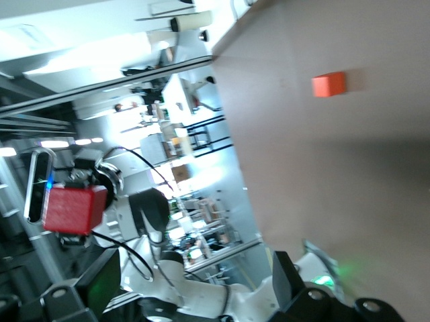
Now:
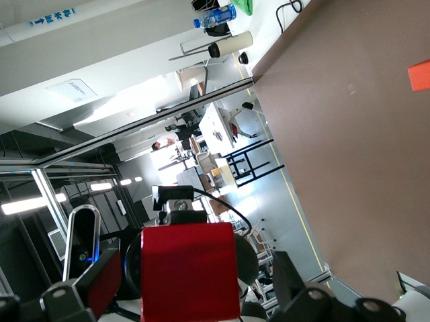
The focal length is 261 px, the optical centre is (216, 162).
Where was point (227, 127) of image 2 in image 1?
[189, 99]
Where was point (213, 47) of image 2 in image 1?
[173, 22]
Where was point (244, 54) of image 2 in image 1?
[204, 32]
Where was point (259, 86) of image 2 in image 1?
[216, 65]
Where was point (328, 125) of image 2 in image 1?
[265, 113]
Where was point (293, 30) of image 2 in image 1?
[244, 21]
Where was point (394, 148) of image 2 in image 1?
[307, 140]
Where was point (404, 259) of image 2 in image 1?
[308, 229]
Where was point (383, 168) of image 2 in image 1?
[299, 155]
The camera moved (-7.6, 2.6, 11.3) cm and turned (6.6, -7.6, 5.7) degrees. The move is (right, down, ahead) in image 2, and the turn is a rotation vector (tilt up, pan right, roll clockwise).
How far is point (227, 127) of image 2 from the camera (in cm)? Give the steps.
In image 1: (189, 99)
Lens distortion: small
Without the rotation = (189, 99) rotated by (-6.6, 7.6, -5.7) degrees = (219, 132)
Disparity in x = 219 - 227 = -8 px, too small to triangulate
Estimated depth ≈ 262.9 cm
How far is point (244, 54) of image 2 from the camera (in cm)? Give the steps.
In image 1: (204, 32)
Lens distortion: small
Without the rotation = (204, 32) rotated by (-6.6, 7.6, -5.7) degrees = (228, 68)
Disparity in x = 228 - 244 = -16 px
Pixels from centre = 228 - 216 = 12 px
Depth = (focal length · move right - pixels from centre · move ahead) / disparity = (261 · (-7.6) - 12 · 11.3) / (-16) = (-1983.6 - 135.6) / (-16) = -2119.2 / (-16) = 132.4 cm
